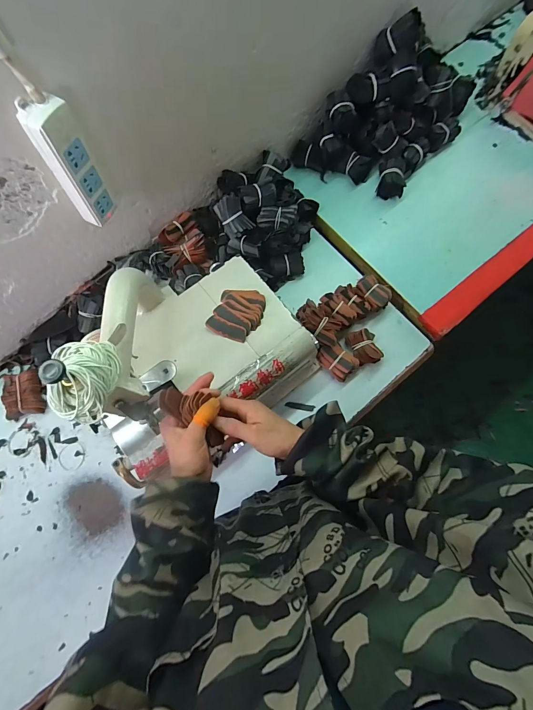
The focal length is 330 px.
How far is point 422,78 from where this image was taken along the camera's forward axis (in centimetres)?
68.6

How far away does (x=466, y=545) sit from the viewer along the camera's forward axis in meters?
0.268

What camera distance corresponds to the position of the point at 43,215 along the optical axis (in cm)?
49.9

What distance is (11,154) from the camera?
410 mm

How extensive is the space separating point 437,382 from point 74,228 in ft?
4.821

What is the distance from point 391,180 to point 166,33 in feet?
1.623

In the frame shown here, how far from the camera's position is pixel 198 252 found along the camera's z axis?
0.661 meters

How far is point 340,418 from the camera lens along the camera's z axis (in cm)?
42.4

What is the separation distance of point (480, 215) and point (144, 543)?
0.858m

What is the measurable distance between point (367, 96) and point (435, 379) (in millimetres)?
1170

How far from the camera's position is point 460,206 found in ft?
2.345

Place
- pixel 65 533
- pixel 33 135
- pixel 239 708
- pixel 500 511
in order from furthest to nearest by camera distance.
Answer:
1. pixel 65 533
2. pixel 33 135
3. pixel 500 511
4. pixel 239 708

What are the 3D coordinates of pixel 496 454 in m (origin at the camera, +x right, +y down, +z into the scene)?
(0.919, 0.396, 1.312)

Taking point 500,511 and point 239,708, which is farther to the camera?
point 500,511

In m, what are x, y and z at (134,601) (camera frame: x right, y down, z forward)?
(-0.136, 0.253, 0.338)

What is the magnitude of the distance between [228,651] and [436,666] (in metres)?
0.149

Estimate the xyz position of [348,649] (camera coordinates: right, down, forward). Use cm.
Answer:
(5.3, 19.2, 21.5)

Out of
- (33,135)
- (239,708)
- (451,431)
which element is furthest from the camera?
(451,431)

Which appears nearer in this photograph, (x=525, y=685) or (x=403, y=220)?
(x=525, y=685)

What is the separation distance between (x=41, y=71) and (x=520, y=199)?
0.883m

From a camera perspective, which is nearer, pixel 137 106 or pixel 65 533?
pixel 137 106

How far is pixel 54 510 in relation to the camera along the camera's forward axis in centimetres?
60.2

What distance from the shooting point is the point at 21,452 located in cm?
63.1
